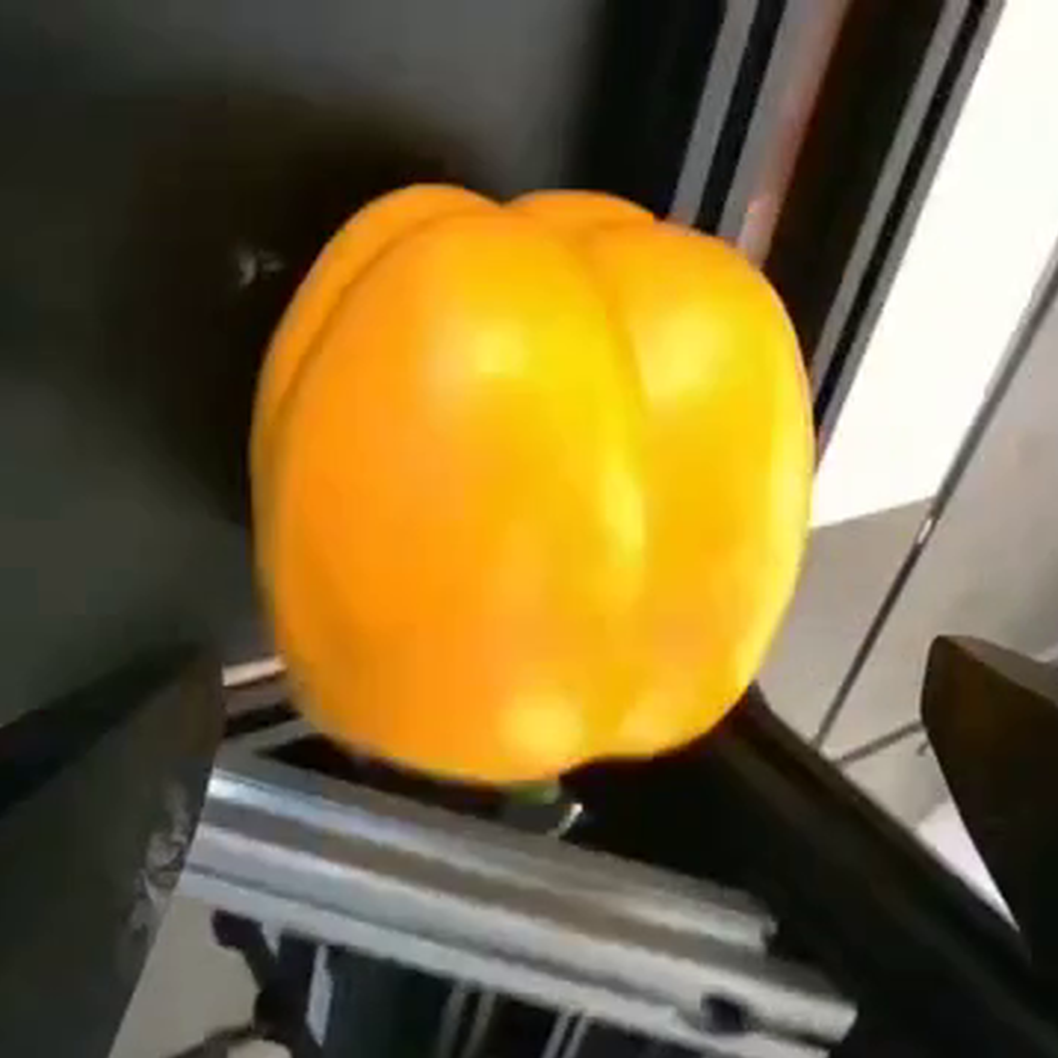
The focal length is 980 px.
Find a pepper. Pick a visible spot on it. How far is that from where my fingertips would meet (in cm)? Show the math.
Where the fingertips would meet: pixel (611, 698), depth ≈ 10.9 cm
Pepper: pixel (527, 486), depth ≈ 11.4 cm
Ahead = object depth - fingertip depth = 11.4 - 10.9 = 0.5 cm
Right of the fingertips ≈ -0.9 cm
Down from the fingertips ≈ -2.4 cm
Distance = sqrt(ahead^2 + right^2 + down^2) = sqrt(0.5^2 + (-0.9)^2 + (-2.4)^2) = 2.6 cm
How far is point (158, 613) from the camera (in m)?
0.178
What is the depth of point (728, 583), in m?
0.130
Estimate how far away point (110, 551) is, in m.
0.165
